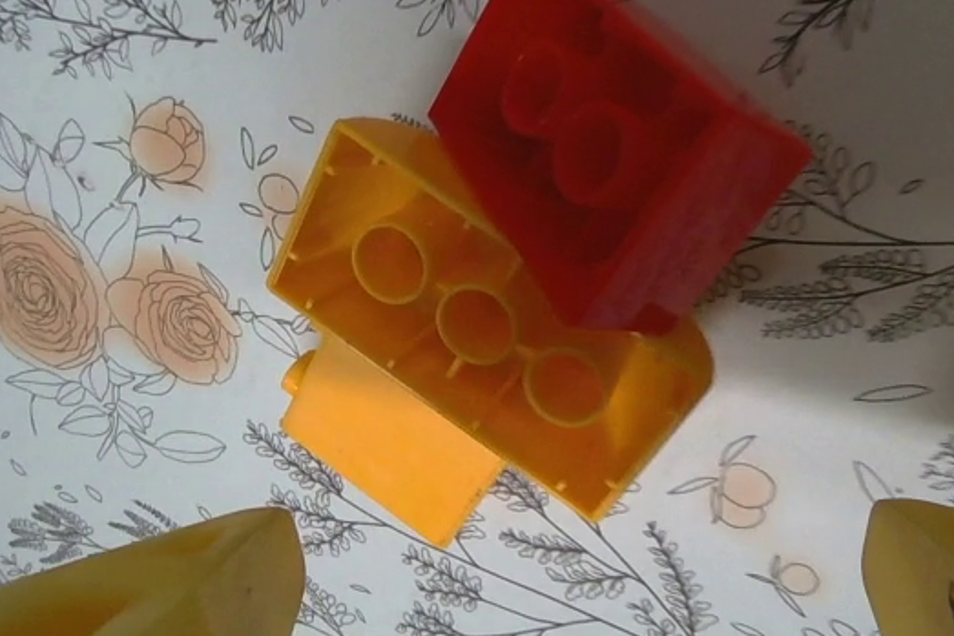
After rotating the photo 90 degrees counterclockwise, is the upturned orange lego seen at (469,348) higher or lower than the red lego seen at (615,157)? Format: JSON
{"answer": "lower"}
Would pushing the upturned orange lego seen at (469,348) to the left, as seen from the camera, move it toward the red lego seen at (615,157)? Format: JSON
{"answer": "no"}
